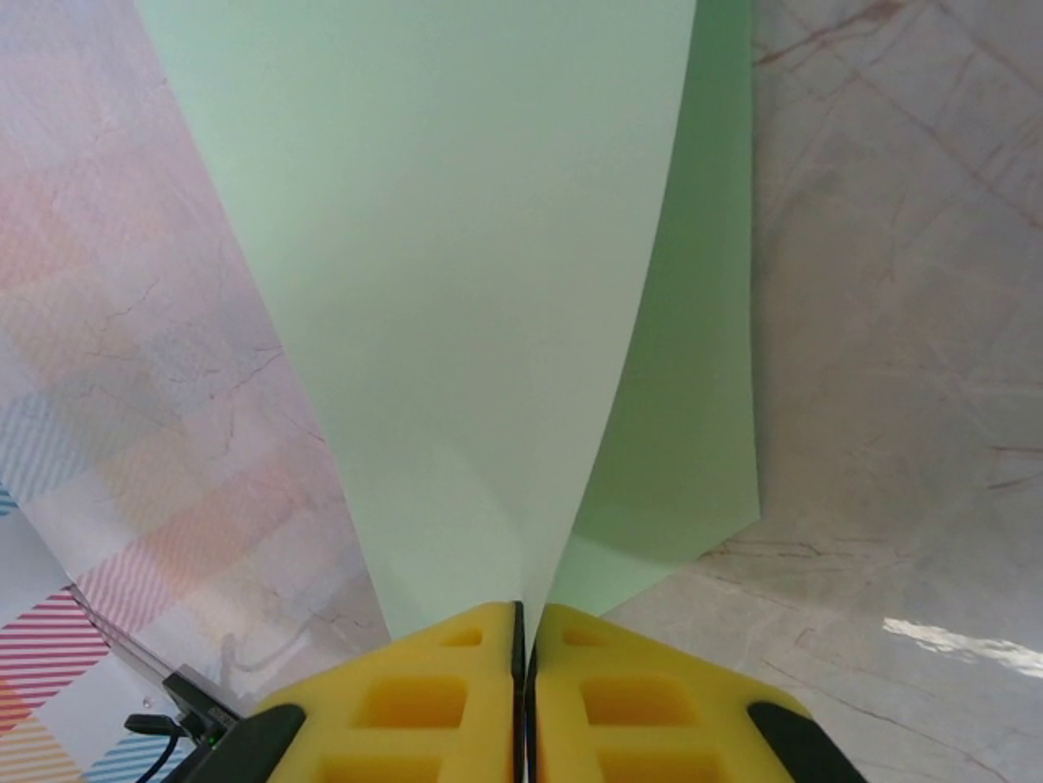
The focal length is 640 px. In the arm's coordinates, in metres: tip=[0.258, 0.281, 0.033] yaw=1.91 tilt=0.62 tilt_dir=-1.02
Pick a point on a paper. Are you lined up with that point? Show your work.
Paper: pixel (440, 172)
Where the gripper would land, going straight down: (601, 538)
Offset right in the image ≈ -0.030 m
Offset up in the image ≈ 0.057 m
Image right, in the arm's axes = (cos(yaw), sin(yaw)) = (cos(1.91), sin(1.91)) = (-0.333, 0.943)
Image up, in the arm's axes = (-sin(yaw), cos(yaw)) = (-0.943, -0.333)
Move = offset right × image right + offset up × image up = -0.030 × (-0.333, 0.943) + 0.057 × (-0.943, -0.333) = (-0.044, -0.047) m
Target = tip + move = (0.258, 0.281) + (-0.044, -0.047) = (0.214, 0.234) m
Length of the move = √((-0.044)² + (-0.047)²) = 0.064 m
Lined up (within 0.02 m)? 0.064 ≥ 0.02, so no
